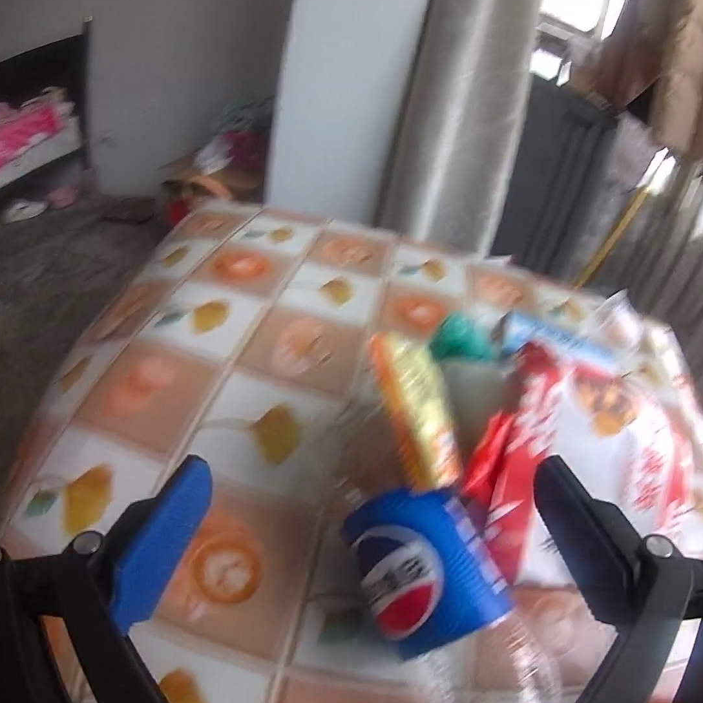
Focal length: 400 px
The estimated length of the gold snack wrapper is 8 cm.
